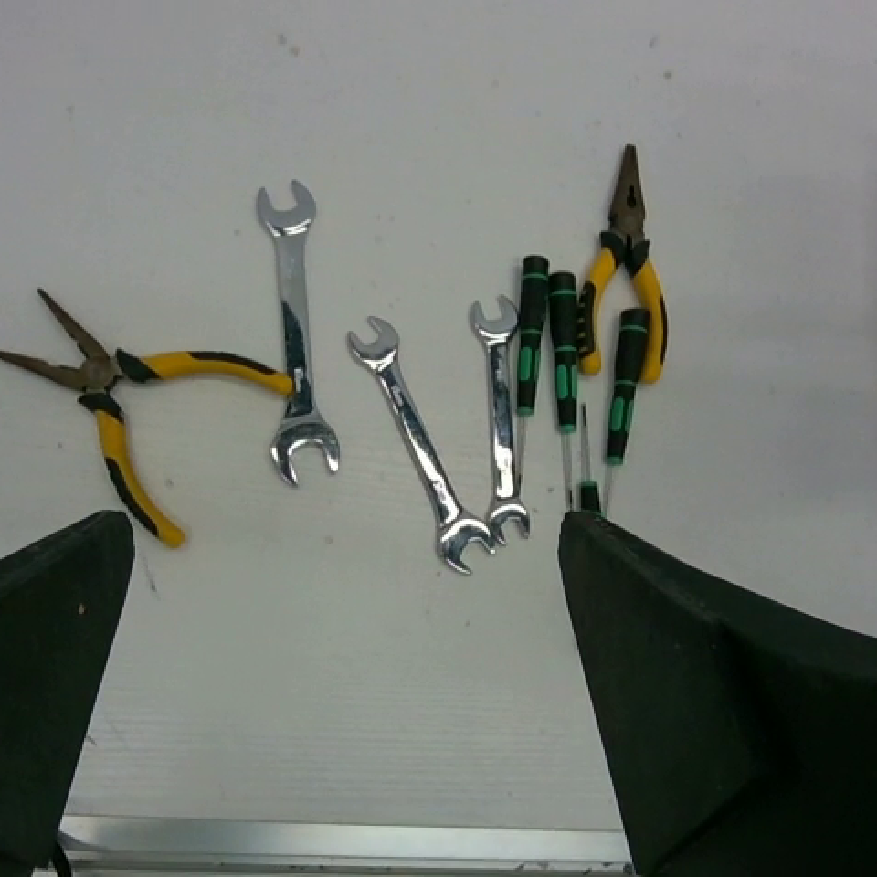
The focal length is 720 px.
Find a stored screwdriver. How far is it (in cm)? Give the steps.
Pixel: (563, 296)
Edges: (563, 273), (563, 474)
Apparent span = 474 − 273 = 201 px
Actual span ≈ 12.2 cm
Distance = focal length × actual span / apparent span = 720 × 12.2 / 201 = 43.7 cm
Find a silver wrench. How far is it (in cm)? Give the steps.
Pixel: (496, 333)
Edges: (494, 321), (512, 519)
Apparent span = √((512 − 494)² + (519 − 321)²) = 199 px
Actual span ≈ 12.0 cm
Distance = focal length × actual span / apparent span = 720 × 12.0 / 199 = 43.4 cm
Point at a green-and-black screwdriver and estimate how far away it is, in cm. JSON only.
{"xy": [536, 265], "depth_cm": 43.1}
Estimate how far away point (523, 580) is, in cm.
40.7
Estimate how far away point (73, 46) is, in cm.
42.3
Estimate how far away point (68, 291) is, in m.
0.395
